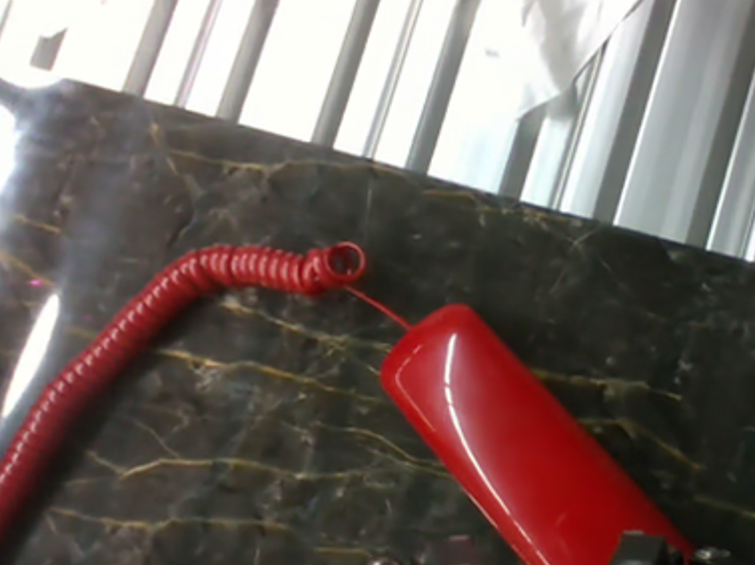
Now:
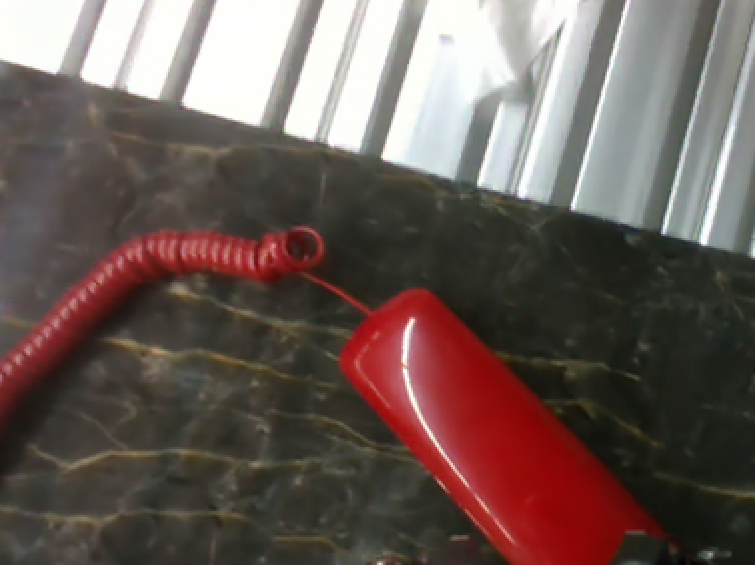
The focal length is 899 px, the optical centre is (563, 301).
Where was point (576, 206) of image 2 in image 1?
[618, 221]
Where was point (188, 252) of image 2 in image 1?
[238, 266]
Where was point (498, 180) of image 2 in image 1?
[541, 195]
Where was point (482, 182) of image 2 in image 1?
[524, 197]
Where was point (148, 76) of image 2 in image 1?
[207, 95]
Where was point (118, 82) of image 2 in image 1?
[178, 100]
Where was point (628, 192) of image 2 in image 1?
[672, 208]
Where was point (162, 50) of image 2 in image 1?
[220, 70]
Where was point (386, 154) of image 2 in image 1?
[431, 170]
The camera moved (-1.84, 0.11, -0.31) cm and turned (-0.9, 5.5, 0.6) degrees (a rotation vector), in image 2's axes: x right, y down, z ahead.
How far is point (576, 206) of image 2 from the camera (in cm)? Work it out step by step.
Match in image 1: (618, 221)
Lens distortion: small
Without the rotation = (618, 221) rotated by (0.9, -5.5, -0.6) degrees = (531, 207)
Parallax in x = 531 - 576 = -45 px
Pixels from centre = 531 - 563 = -32 px
Depth = (focal length * move right - pixels from centre * move ahead) / parallax = (899 * (-1.84) - (-32) * (-0.31)) / (-45) = (-1654.16 - 9.92) / (-45) = -1664.08 / (-45) = 37.0 cm
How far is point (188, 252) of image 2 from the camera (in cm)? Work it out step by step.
Match in image 1: (238, 266)
Lens distortion: small
Without the rotation = (238, 266) rotated by (0.9, -5.5, -0.6) degrees = (136, 254)
Parallax in x = 136 - 188 = -52 px
Pixels from centre = 136 - 563 = -427 px
Depth = (focal length * move right - pixels from centre * move ahead) / parallax = (899 * (-1.84) - (-427) * (-0.31)) / (-52) = (-1654.16 - 132.37) / (-52) = -1786.53 / (-52) = 34.4 cm
